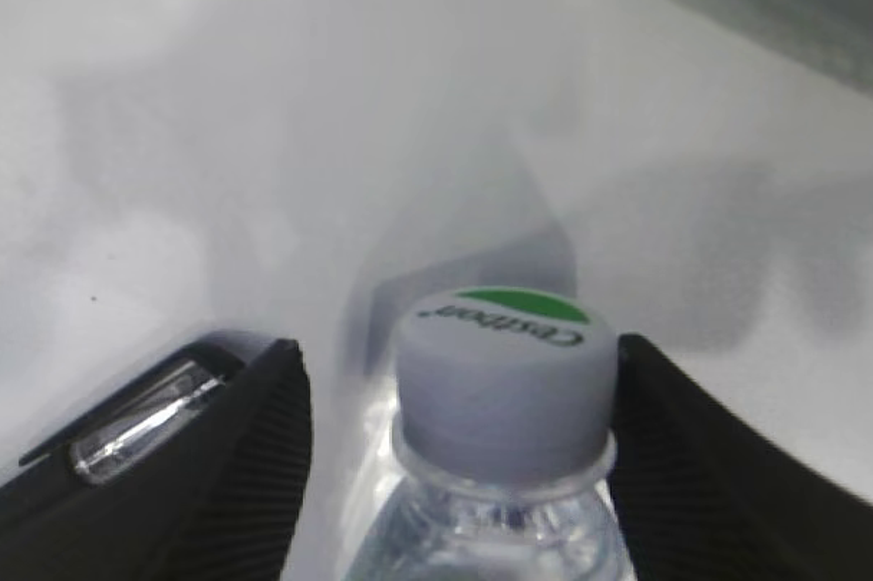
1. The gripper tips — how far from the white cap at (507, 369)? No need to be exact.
0.03 meters in a straight line.
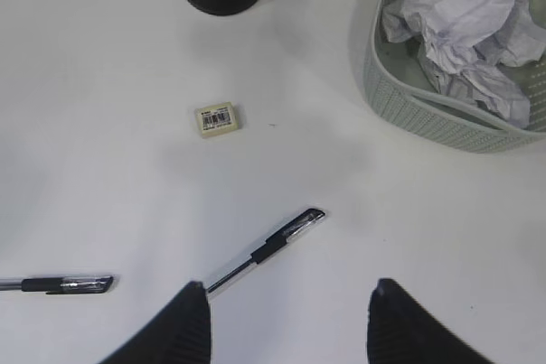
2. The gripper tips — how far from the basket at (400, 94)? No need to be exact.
0.22 meters in a straight line.
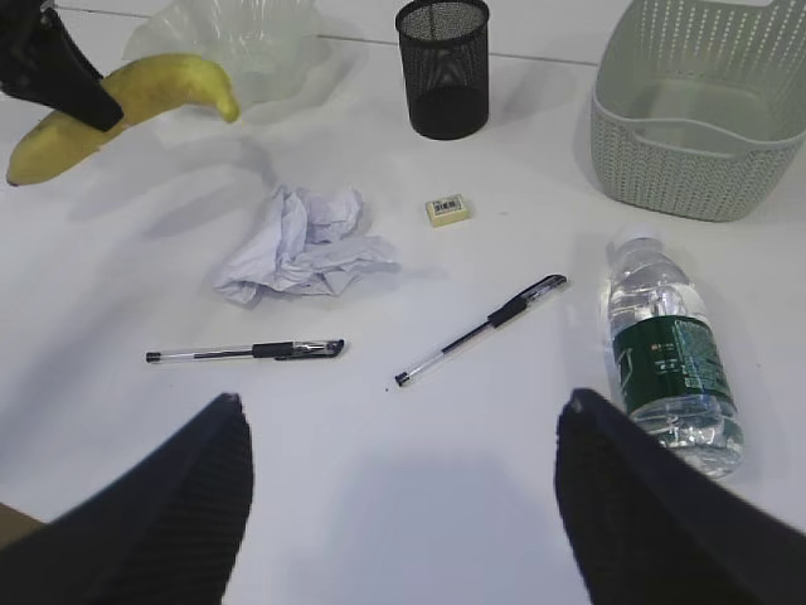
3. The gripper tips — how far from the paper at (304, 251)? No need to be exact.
0.36 meters in a straight line.
